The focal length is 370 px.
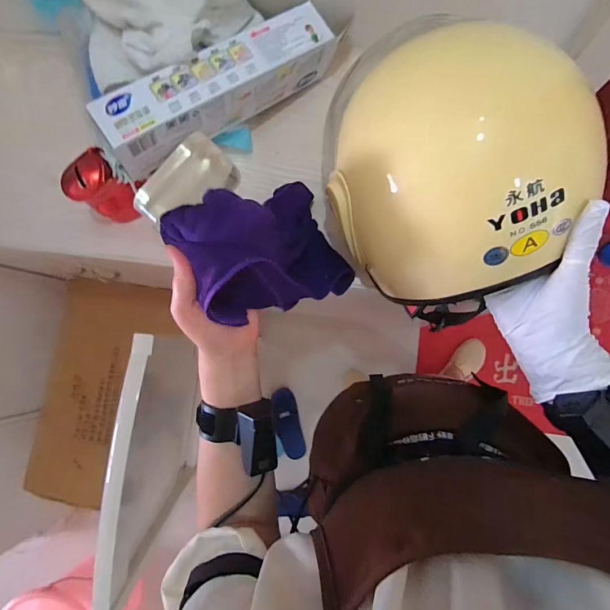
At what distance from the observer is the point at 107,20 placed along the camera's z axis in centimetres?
40.8

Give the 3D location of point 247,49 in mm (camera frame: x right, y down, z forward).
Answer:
(-64, -285, 416)

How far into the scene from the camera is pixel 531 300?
1.074 feet

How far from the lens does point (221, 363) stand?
352 millimetres

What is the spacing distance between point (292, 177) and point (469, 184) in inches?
10.81

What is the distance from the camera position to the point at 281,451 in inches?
51.82

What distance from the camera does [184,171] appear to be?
45.9 centimetres

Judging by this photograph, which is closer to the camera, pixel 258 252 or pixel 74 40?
pixel 258 252

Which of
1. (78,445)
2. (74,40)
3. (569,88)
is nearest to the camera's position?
(569,88)

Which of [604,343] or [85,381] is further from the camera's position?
[604,343]

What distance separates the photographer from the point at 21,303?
105.4 centimetres

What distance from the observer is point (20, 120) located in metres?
0.57

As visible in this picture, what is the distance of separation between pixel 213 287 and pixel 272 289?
0.08m

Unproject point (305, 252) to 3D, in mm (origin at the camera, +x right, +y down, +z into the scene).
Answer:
(0, -63, 451)

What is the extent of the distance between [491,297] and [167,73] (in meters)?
0.41

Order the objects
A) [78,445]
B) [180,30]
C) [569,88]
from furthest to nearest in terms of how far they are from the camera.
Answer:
[78,445] > [180,30] > [569,88]

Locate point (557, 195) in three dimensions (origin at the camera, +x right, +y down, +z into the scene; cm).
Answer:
(18.2, -7.9, 26.9)

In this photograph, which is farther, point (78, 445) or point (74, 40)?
point (78, 445)

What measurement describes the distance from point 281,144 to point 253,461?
404 millimetres

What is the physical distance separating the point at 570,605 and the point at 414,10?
54.3 cm

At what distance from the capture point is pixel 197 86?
1.321 feet

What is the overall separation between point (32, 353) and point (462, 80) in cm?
133.9

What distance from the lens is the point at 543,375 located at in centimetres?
32.7
